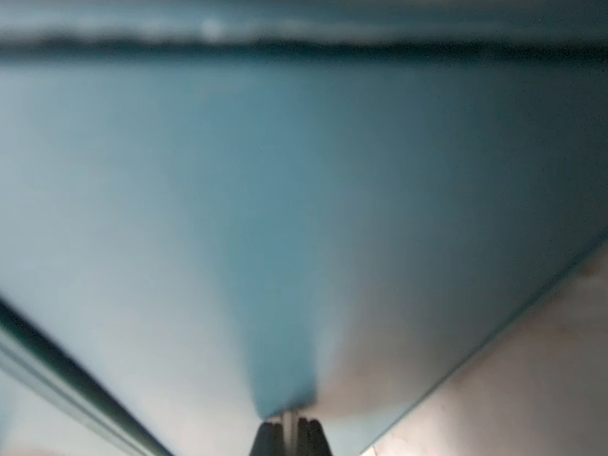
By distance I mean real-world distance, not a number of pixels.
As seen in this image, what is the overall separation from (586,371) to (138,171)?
0.07 meters

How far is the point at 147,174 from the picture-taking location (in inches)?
1.46

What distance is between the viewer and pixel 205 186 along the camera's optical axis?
39mm

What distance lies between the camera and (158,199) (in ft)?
0.13

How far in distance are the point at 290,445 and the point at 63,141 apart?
0.08m

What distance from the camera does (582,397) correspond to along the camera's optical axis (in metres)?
0.06

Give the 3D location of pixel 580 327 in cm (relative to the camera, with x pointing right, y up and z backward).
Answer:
(4.0, -1.4, -5.6)

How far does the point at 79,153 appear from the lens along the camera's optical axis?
3.5cm

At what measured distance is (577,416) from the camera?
57mm

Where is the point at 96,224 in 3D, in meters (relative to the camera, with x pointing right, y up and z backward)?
(-0.023, 0.000, -0.040)

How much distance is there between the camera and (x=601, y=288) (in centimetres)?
5.2

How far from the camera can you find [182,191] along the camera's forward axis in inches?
1.53

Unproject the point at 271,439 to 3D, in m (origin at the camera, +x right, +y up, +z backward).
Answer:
(-0.008, -0.044, -0.083)

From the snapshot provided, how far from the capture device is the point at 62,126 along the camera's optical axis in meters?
0.03
